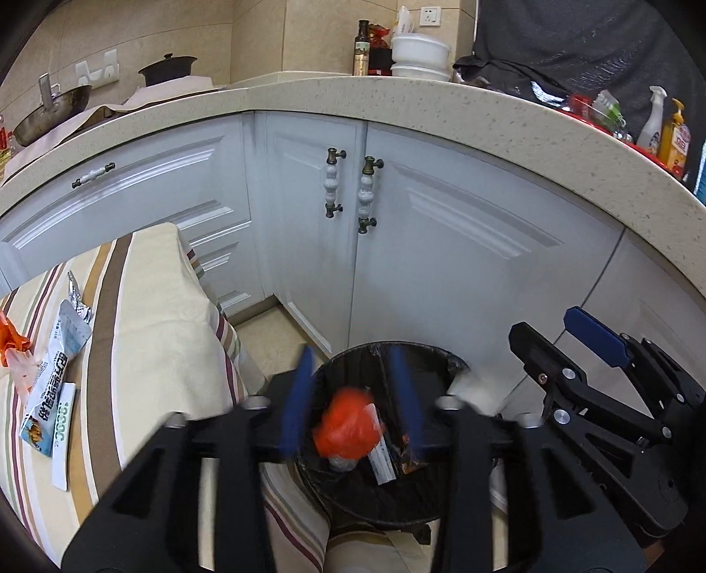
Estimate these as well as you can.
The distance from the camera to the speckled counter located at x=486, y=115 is 18.7 cm.
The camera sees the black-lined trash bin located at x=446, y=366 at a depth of 37.8 cm.
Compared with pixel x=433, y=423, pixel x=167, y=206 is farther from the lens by 45.7 cm.
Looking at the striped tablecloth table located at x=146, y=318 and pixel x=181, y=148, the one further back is pixel x=181, y=148.
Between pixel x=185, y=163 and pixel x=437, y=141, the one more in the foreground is pixel x=437, y=141.
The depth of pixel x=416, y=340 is 44.2 cm.
